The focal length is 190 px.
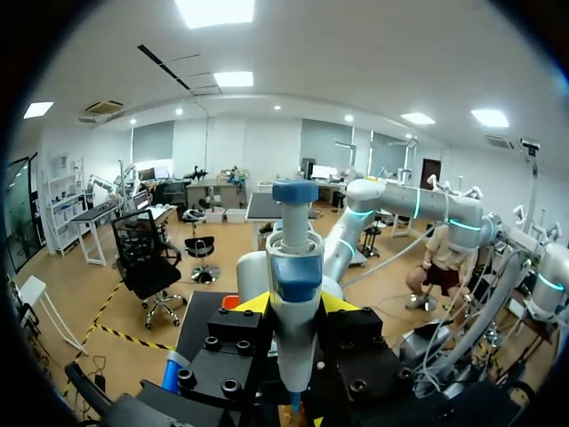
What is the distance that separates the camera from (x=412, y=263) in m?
2.549

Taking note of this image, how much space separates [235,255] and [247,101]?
3.094m

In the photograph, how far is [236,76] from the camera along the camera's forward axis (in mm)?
2073

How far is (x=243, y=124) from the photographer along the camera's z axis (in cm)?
450.2

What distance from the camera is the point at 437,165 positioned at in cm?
500.3

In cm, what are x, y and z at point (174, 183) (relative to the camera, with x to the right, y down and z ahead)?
(-316.0, -102.6, 425.7)

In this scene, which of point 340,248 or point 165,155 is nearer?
point 340,248

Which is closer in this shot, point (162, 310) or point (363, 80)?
point (162, 310)

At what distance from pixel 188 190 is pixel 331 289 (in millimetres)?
3940

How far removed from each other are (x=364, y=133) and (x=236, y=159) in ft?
13.473

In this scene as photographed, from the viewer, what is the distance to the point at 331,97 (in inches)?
121.33

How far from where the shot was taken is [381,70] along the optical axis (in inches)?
64.88

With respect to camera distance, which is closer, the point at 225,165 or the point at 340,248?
the point at 340,248

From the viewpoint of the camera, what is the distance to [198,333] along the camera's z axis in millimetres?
537

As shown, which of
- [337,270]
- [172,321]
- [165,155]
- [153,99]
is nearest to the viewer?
[337,270]

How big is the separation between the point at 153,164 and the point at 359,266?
5886mm

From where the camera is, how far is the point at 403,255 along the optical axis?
279.0 cm

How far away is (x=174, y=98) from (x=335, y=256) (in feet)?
13.525

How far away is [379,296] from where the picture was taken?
1.858 m

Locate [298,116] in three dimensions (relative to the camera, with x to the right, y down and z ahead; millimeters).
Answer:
(141, -2898, 4586)

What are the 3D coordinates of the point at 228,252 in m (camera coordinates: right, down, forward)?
(-0.947, 0.439, 2.617)

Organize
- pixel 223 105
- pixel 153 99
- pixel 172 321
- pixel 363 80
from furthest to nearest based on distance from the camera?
pixel 223 105 > pixel 153 99 > pixel 363 80 > pixel 172 321

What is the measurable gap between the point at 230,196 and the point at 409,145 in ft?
14.554
